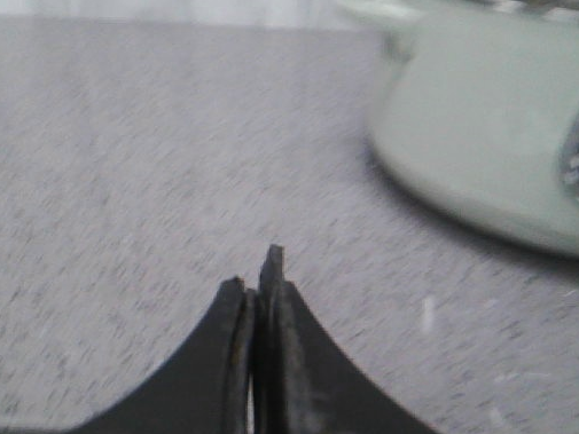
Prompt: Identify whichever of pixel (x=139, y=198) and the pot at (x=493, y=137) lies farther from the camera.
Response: pixel (x=139, y=198)

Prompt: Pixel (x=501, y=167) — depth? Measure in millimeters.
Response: ~290 millimeters

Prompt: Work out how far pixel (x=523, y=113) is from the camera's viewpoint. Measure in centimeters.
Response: ~27.4 centimeters

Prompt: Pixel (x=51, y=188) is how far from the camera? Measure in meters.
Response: ~0.357 meters

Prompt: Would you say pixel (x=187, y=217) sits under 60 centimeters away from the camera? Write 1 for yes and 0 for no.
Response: 1

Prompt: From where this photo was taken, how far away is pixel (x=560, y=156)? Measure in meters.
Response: ~0.271 meters

